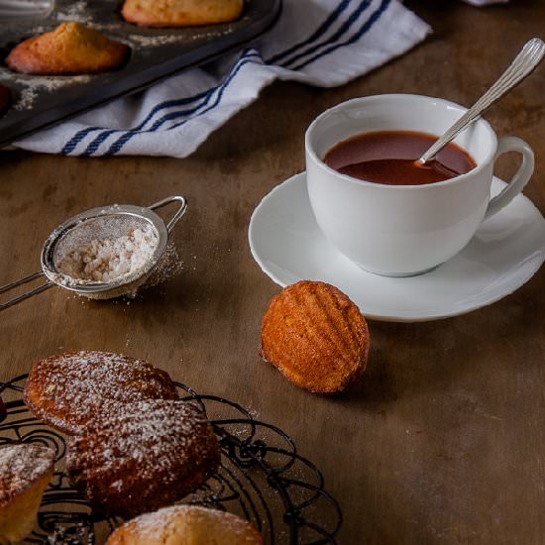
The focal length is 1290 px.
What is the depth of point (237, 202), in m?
0.716
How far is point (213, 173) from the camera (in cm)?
74.4
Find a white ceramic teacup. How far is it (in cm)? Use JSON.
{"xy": [404, 209], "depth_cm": 58.1}
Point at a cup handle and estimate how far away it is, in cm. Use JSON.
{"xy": [517, 177], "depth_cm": 62.4}
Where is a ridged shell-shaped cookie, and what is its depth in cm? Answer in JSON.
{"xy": [67, 53], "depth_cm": 81.1}
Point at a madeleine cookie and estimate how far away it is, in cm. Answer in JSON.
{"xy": [91, 386], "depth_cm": 52.3}
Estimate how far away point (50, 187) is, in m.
0.742
